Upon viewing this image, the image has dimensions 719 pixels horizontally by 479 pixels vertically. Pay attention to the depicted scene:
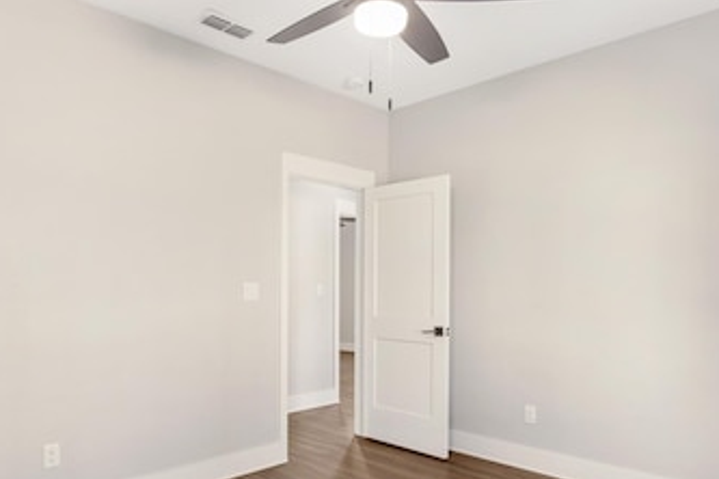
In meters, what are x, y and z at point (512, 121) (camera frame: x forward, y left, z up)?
(4.00, -1.11, 0.83)

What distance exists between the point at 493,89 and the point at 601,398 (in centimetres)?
232

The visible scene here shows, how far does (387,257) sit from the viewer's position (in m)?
4.38

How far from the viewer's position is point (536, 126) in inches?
152

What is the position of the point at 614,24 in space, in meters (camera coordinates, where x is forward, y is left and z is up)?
(3.31, -1.50, 1.24)

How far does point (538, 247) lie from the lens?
12.4ft

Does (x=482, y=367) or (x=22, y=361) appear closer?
(x=22, y=361)

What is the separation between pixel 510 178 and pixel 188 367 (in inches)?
102

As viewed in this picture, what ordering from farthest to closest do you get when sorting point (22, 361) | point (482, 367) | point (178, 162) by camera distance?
point (482, 367)
point (178, 162)
point (22, 361)

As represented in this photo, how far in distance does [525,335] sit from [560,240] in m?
0.71

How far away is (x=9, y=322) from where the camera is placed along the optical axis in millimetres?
2646

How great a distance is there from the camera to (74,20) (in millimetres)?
3012

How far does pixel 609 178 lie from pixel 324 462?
2736 millimetres

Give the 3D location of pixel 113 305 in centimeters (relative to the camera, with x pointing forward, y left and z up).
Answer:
(303, 141, -39)

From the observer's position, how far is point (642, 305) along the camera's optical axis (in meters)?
3.27

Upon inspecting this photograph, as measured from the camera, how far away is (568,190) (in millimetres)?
3662

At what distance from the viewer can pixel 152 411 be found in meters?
3.13

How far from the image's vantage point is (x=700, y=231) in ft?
10.1

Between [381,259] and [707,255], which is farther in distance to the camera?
[381,259]

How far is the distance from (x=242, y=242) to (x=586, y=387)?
2.48 m

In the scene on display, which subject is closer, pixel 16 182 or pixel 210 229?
pixel 16 182

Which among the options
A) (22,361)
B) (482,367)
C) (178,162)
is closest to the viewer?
(22,361)

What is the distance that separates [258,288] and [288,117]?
4.20 ft
